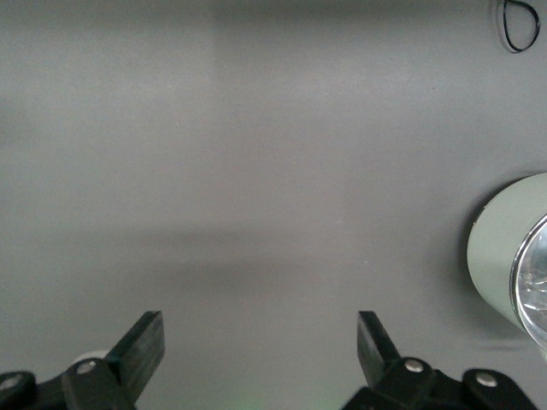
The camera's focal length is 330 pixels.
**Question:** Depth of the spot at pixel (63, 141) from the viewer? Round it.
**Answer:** 55 cm

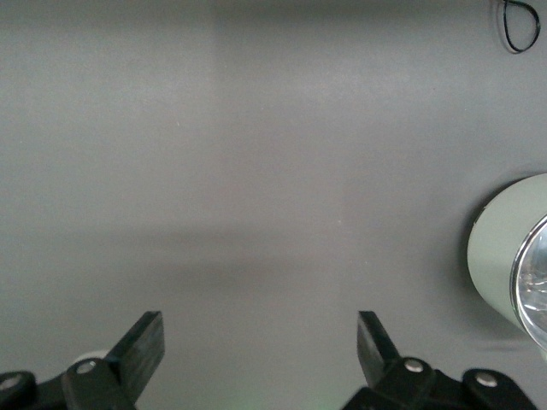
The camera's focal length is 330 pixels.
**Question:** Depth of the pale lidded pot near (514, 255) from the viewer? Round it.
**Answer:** 42 cm

